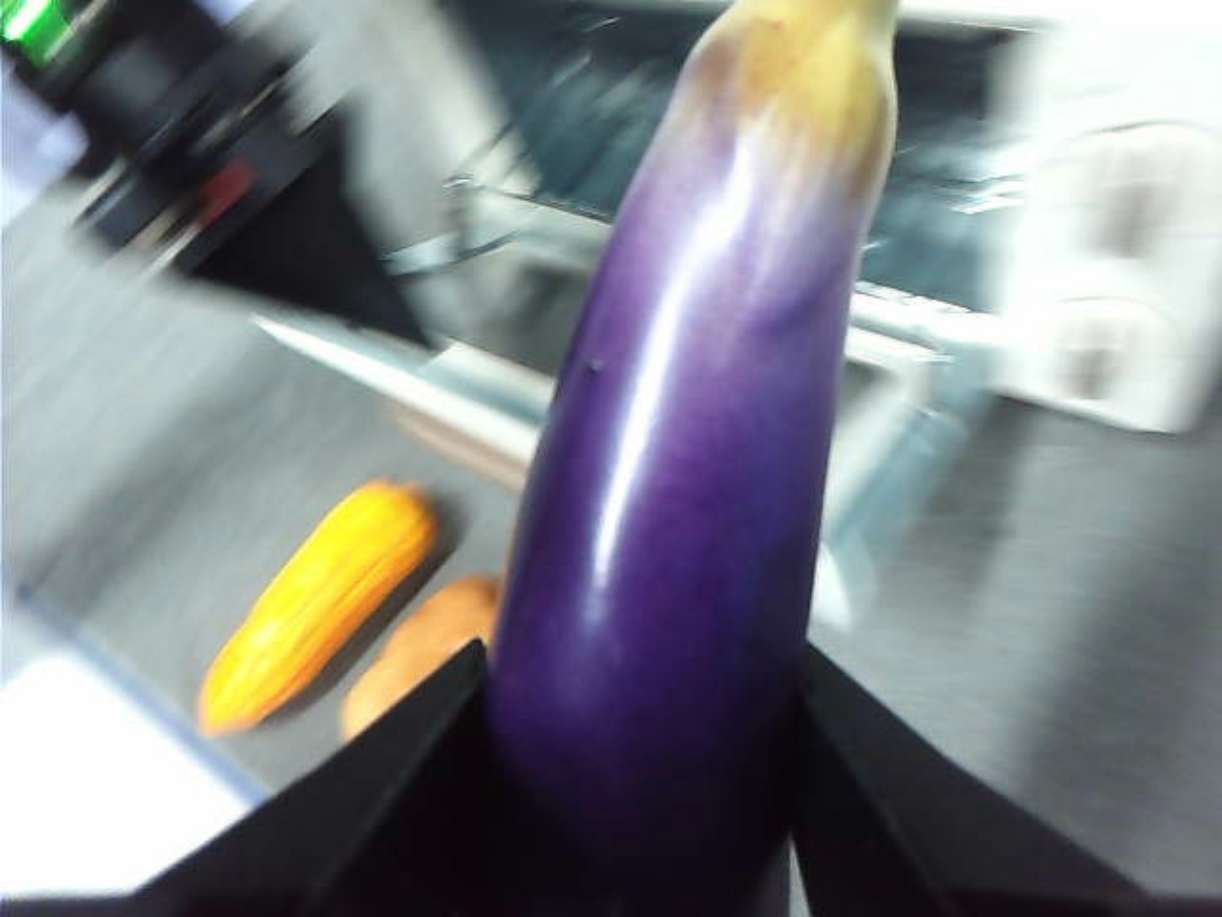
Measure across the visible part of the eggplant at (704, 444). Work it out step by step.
Physical size ≈ 3.2 cm
Edge pixels: (548, 419), (827, 464)
Size in pixels = √((827 - 548)² + (464 - 419)²) = 283 px
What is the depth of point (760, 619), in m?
0.089
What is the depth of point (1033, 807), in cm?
30.8
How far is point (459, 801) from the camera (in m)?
0.097
